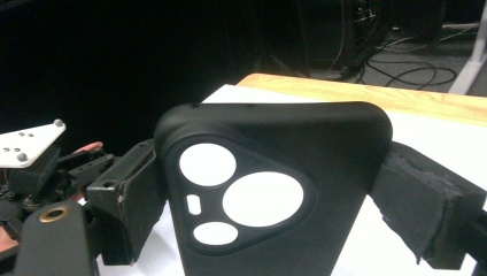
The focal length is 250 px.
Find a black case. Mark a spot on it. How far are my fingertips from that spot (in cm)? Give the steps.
Where the fingertips would meet: pixel (262, 152), depth ≈ 11.2 cm
Black case: pixel (319, 143), depth ≈ 7.7 cm
Ahead = object depth − fingertip depth = 7.7 − 11.2 = -3.5 cm
Right of the fingertips ≈ 1.5 cm
Down from the fingertips ≈ -0.5 cm
Total distance = √(ahead² + right² + down²) = √((-3.5)² + 1.5² + (-0.5)²) = 3.8 cm
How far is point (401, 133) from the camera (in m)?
0.345
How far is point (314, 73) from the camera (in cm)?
162.5
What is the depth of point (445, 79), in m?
1.327
